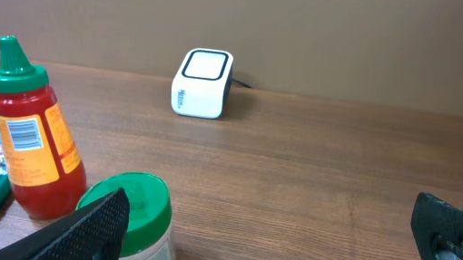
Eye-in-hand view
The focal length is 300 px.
Input: How much left-right adjustment before the fingers are lined up with the jar near (147, 245)? No need to be exact. Say it as you would aloud.
Output: Nine centimetres to the left.
Input: In the eye-in-hand camera, how far vertically is the jar near (147, 245) from the gripper's approach line? No need to be exact. Say it as you would aloud.
Output: Eleven centimetres down.
Input: Sideways, where's the bottle near (46, 172) compared to the fingertips? No need to be exact. Say it as you would aloud.
Output: Twenty-one centimetres to the left.
Input: Tool tip moves 23 centimetres along its heading. Still short of the bottle near (46, 172) afterwards?
Output: Nope.
